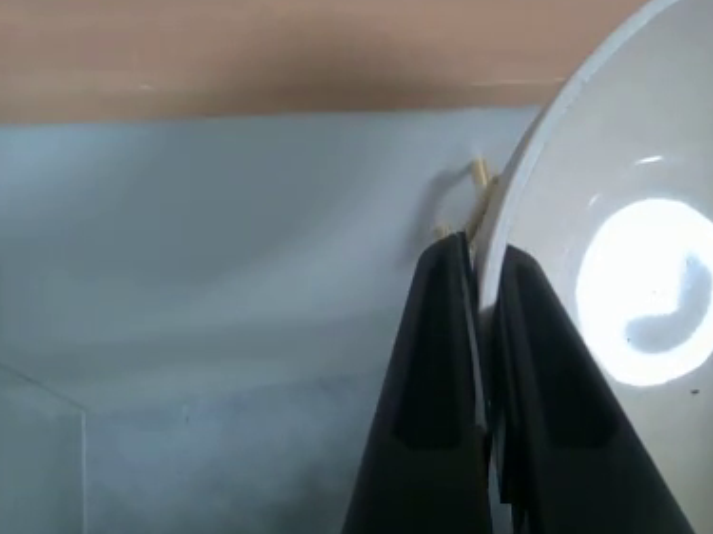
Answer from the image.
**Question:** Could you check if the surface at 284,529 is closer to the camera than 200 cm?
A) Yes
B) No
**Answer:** A) Yes

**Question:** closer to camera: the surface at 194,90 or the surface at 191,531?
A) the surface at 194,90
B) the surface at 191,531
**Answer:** A) the surface at 194,90

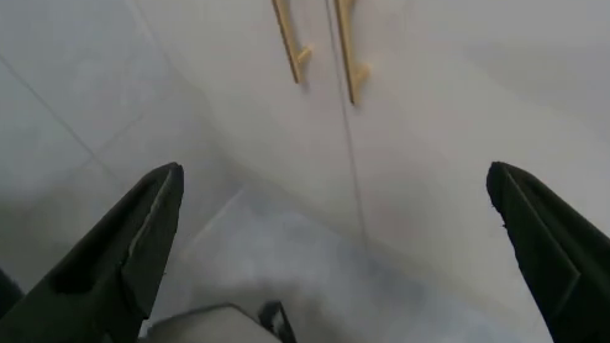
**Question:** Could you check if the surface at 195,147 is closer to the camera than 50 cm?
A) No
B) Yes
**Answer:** A) No

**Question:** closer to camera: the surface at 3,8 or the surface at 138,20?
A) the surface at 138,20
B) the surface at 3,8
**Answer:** B) the surface at 3,8

